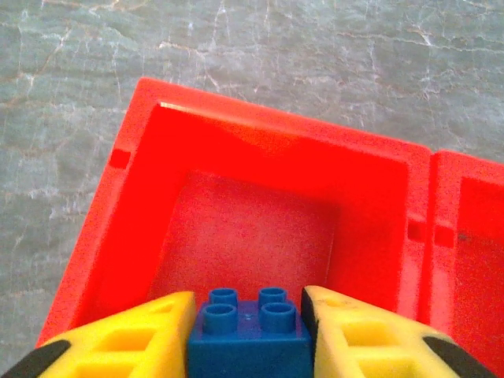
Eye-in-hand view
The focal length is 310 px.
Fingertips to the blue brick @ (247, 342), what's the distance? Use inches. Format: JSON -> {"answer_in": 0.7}
